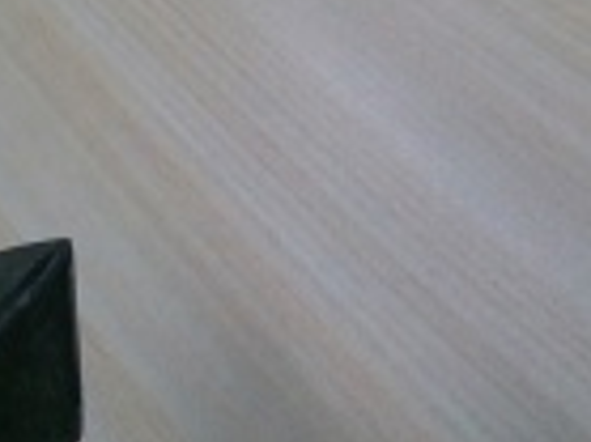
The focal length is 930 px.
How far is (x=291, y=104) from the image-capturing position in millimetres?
166

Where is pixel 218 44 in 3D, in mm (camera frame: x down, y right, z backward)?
(-33, -14, -175)

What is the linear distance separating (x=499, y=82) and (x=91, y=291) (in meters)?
0.079

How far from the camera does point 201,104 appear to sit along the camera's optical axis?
16.9cm

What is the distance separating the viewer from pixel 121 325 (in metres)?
0.149

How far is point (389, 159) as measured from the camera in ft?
0.517

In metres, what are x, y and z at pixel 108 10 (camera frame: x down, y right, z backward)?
(-0.041, -0.036, -0.183)

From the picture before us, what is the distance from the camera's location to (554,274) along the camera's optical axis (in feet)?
0.471

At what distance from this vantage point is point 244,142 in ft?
0.537

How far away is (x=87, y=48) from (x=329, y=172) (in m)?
0.056

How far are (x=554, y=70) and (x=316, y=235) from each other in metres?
0.053

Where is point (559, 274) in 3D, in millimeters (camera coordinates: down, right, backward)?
(8, 42, -143)

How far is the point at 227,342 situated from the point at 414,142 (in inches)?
1.85

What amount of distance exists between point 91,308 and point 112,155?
30mm

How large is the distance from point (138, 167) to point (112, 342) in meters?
0.033

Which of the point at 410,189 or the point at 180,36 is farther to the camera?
the point at 180,36

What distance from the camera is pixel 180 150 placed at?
164 millimetres

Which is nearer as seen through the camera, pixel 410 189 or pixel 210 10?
pixel 410 189

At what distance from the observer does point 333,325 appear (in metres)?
0.144

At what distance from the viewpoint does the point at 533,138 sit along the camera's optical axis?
0.156 meters
